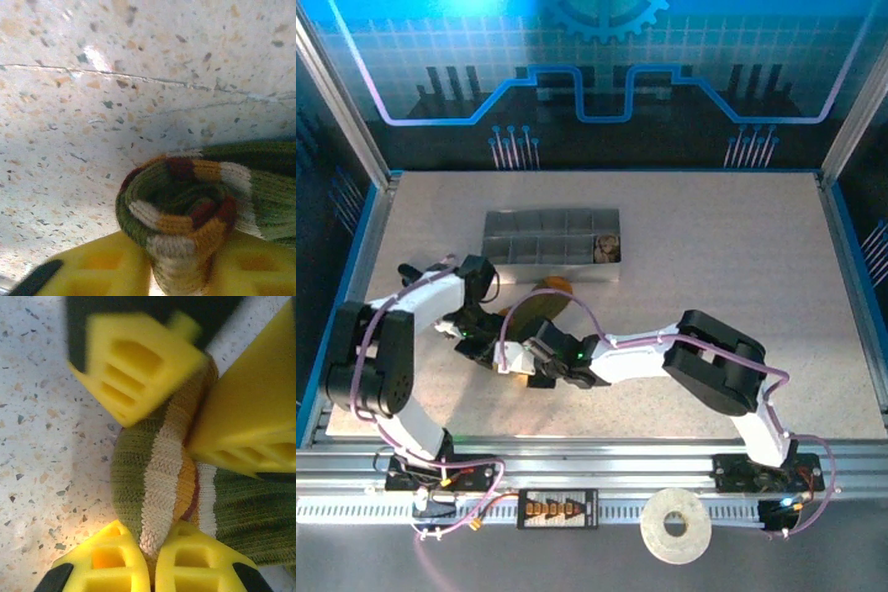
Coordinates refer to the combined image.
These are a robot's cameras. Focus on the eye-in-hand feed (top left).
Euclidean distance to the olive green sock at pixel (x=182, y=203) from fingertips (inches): 0.7
